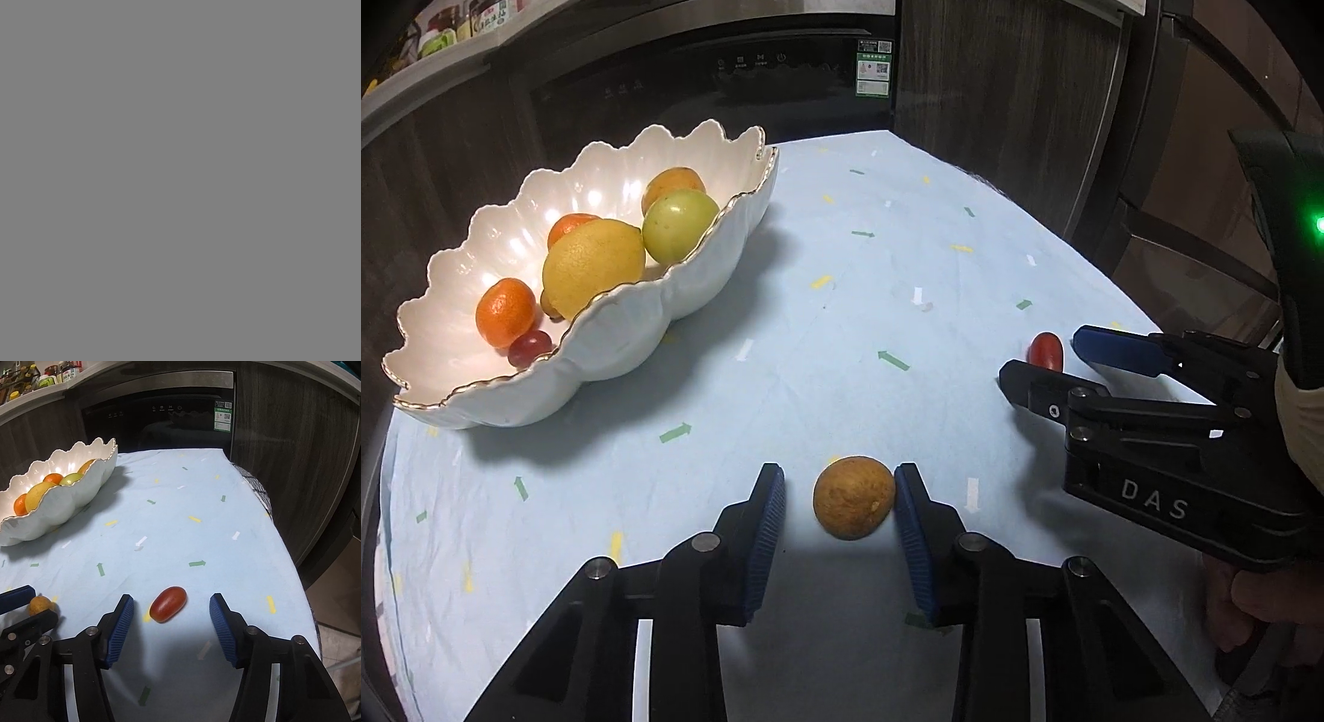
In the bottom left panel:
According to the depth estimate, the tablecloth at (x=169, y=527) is 18 centimetres from the camera.
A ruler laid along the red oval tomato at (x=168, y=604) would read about 3 centimetres.
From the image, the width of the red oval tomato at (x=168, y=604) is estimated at 2 centimetres.
